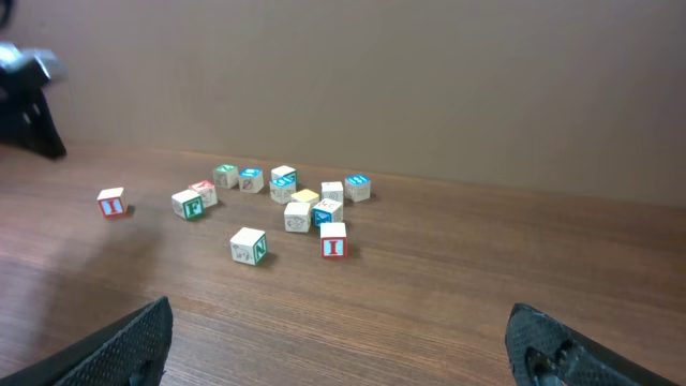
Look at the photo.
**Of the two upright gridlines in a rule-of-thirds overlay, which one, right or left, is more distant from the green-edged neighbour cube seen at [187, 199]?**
right

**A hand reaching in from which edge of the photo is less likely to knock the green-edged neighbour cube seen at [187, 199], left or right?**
right

